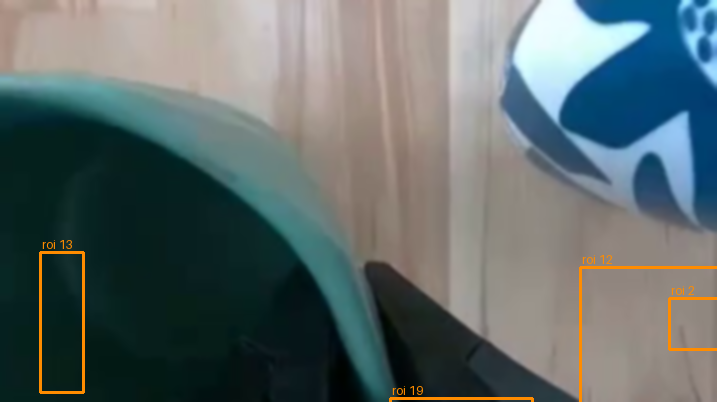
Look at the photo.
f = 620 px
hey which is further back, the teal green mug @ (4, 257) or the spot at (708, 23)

the teal green mug @ (4, 257)

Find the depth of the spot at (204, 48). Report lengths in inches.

7.0 inches

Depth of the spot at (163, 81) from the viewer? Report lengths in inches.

7.0 inches

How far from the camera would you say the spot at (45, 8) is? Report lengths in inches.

6.7 inches

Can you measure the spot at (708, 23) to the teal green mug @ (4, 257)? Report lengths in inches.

5.5 inches

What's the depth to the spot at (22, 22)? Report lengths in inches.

6.6 inches

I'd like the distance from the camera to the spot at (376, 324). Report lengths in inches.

3.2 inches

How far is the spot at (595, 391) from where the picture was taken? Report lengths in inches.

8.2 inches

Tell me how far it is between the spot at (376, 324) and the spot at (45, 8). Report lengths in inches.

5.7 inches

